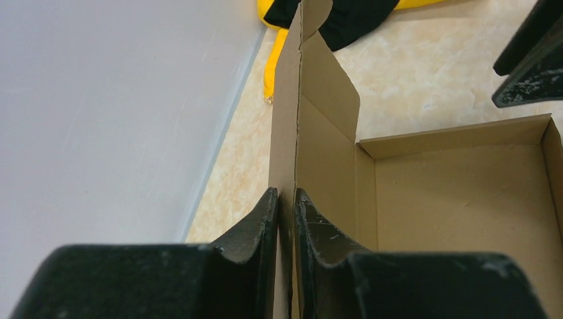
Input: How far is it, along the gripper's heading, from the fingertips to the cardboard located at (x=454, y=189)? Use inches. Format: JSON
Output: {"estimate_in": 4.1}
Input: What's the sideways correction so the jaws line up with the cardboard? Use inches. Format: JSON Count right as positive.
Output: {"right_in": 7.6}
